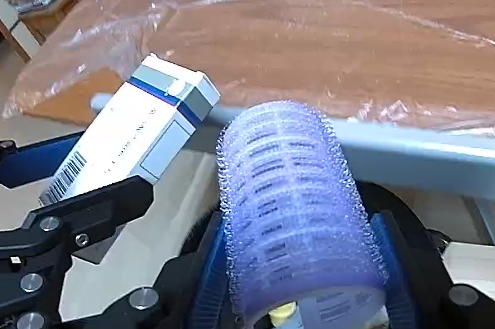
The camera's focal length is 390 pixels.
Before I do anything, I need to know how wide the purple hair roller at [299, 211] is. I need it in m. The true width of the purple hair roller at [299, 211] is 0.04 m.
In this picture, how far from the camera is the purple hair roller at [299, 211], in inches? The distance between the lens and the purple hair roller at [299, 211] is 4 in.
